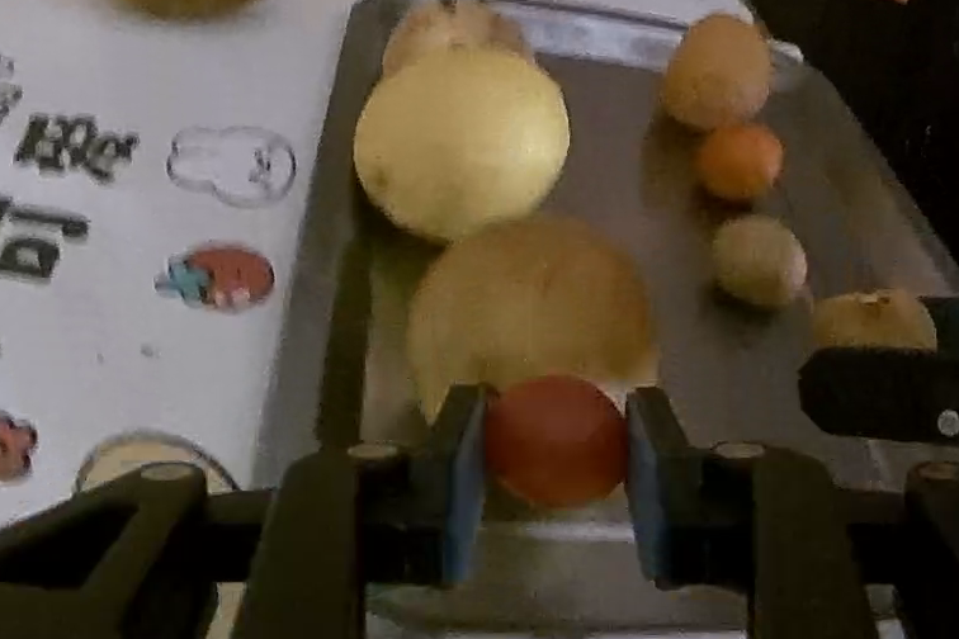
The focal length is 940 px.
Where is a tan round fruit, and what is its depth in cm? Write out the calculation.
Pixel: (458, 147)
Edge pixels: (358, 178), (563, 101)
Size in the image = √((563 - 358)² + (178 - 101)²) = 219 px
Real size ≈ 6.1 cm
Distance from the camera = focal length · real size / size in the image = 940 · 6.1 / 219 = 26.2 cm
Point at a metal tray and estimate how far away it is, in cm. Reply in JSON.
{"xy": [563, 571], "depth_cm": 18.3}
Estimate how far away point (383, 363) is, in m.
0.225
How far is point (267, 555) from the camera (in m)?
0.081
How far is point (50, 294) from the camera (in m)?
0.209
